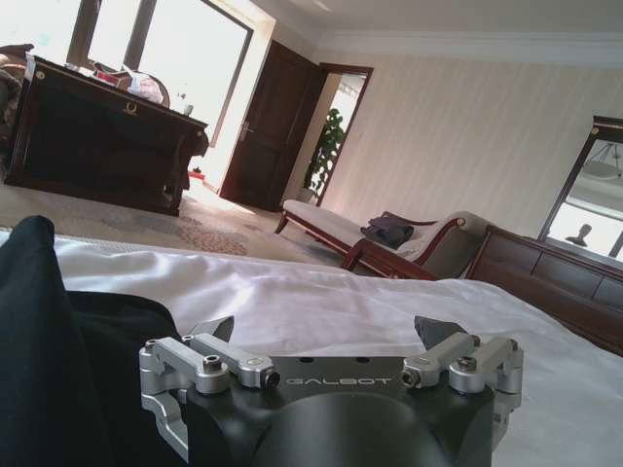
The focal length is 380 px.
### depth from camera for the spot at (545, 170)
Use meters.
From the lens, the spot at (545, 170) is about 3.009 m away.

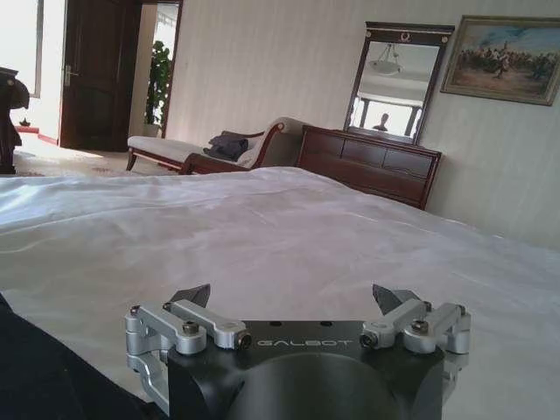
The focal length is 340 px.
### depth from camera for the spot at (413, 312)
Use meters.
From the lens, the spot at (413, 312) is about 0.145 m away.

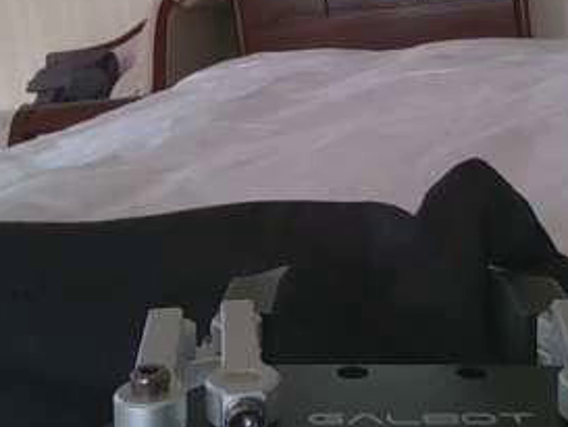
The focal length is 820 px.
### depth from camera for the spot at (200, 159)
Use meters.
From the lens, the spot at (200, 159) is about 0.706 m away.

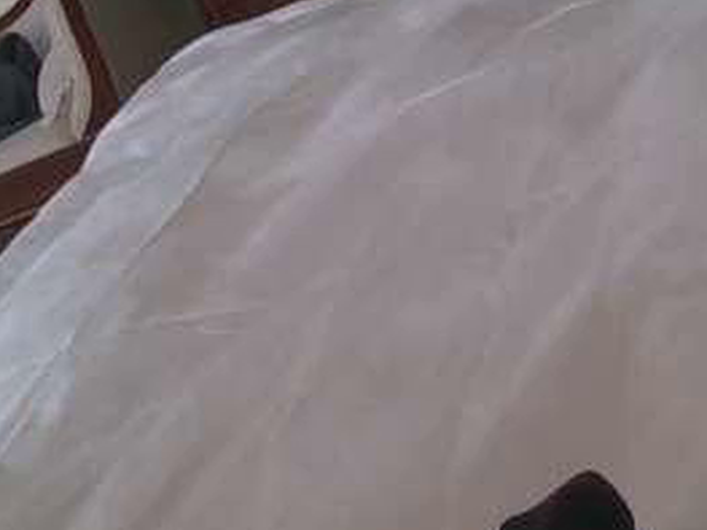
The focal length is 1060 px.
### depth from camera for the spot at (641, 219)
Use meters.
From the lens, the spot at (641, 219) is about 0.520 m away.

